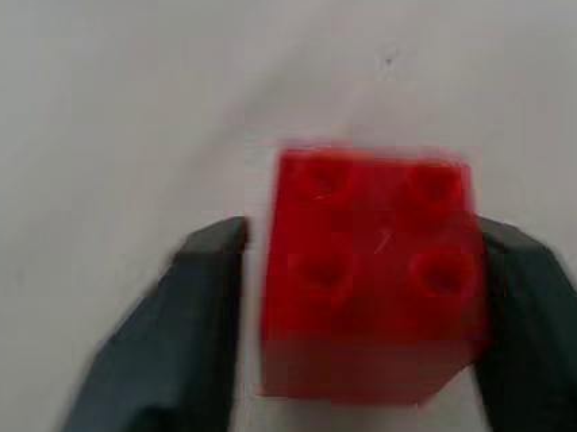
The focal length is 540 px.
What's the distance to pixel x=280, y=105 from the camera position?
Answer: ~147 millimetres
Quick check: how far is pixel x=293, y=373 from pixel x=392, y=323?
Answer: ~24 millimetres
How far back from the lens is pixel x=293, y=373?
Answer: ~90 millimetres
